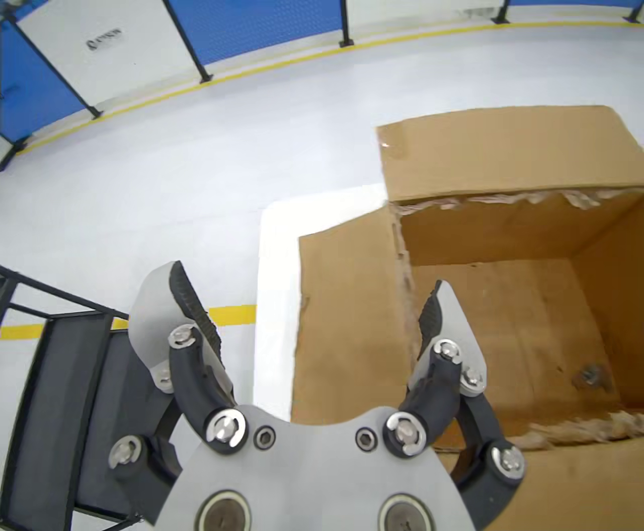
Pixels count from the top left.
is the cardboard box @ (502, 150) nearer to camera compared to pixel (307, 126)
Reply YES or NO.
YES.
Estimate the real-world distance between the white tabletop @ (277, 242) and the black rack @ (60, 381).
3.4 feet.
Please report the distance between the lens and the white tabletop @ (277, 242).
1.5 feet.
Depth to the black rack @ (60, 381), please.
2.7 feet.
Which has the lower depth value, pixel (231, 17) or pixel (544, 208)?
Pixel (544, 208).
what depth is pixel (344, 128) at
5.4 feet.
